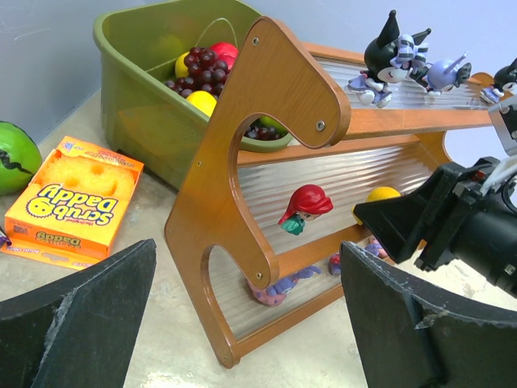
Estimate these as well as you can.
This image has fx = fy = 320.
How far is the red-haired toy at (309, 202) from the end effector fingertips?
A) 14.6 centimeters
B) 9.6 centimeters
A
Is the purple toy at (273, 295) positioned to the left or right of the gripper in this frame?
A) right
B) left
A
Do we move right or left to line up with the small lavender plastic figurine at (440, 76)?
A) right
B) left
A
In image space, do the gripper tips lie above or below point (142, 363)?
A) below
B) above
B
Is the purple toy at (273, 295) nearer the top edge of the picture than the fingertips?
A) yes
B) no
B
